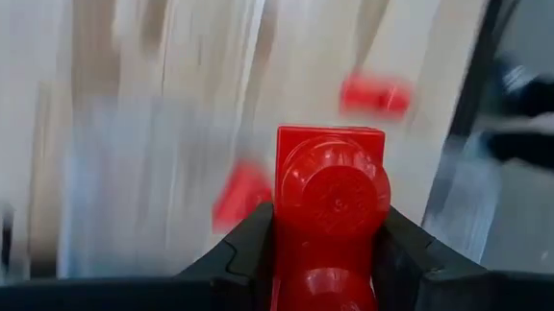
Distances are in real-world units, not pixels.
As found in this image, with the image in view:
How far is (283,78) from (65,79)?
204mm

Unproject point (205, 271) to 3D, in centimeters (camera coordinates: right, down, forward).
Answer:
(-1.4, 2.2, 6.0)

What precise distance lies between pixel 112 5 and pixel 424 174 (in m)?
0.363

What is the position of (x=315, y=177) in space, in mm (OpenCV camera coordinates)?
(10, 5, 79)

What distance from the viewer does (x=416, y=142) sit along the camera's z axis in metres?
0.344

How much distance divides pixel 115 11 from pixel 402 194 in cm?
34.7

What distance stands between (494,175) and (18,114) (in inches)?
20.03

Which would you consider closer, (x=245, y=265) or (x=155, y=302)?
(x=155, y=302)

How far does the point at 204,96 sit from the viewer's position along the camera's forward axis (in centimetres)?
31.3

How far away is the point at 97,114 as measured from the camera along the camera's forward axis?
11.97 inches

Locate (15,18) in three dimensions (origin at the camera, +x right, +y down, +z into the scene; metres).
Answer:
(-0.231, -0.121, 0.286)

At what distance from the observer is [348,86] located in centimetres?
32.7

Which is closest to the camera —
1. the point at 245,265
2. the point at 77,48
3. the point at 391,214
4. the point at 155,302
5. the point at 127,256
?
the point at 155,302

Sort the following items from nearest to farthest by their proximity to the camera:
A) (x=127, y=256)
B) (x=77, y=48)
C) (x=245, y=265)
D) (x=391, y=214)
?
1. (x=245, y=265)
2. (x=391, y=214)
3. (x=77, y=48)
4. (x=127, y=256)

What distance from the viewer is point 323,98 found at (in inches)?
12.84

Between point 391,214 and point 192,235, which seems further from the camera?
point 192,235

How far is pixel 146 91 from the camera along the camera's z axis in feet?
1.005

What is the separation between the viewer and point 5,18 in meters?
0.285

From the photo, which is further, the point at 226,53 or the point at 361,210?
the point at 226,53

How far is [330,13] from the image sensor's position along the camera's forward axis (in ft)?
1.034

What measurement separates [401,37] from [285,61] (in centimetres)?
12.7

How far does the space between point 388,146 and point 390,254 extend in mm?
285

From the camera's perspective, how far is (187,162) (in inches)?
12.58
